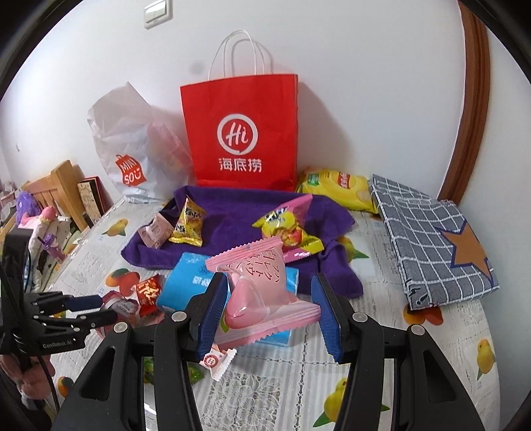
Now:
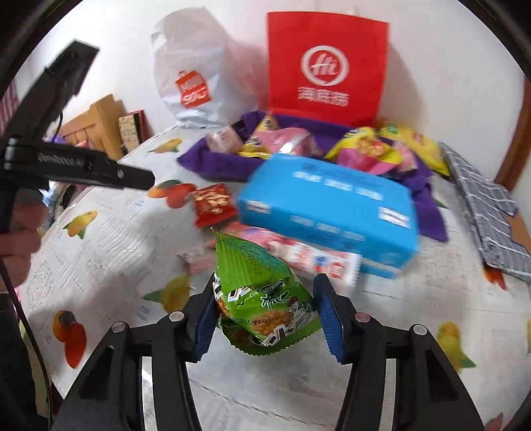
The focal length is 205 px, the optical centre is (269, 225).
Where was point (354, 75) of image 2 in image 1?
[264, 140]
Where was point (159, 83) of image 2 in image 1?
[103, 161]
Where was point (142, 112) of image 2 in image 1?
[97, 178]
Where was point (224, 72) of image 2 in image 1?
[151, 154]
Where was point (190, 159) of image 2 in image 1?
[130, 253]
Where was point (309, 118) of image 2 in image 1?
[230, 188]
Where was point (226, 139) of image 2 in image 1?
[156, 229]
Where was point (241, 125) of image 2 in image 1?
[173, 204]
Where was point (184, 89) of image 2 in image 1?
[123, 169]
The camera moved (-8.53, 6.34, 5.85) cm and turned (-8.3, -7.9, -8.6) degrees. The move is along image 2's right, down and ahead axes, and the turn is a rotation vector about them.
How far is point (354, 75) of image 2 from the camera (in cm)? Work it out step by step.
Match in image 1: (264, 140)
Lens distortion: too large to triangulate
Estimated depth: about 26.9 cm
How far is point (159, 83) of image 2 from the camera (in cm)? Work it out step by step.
Match in image 1: (103, 161)
Lens distortion: too large to triangulate
Estimated depth: about 36.2 cm
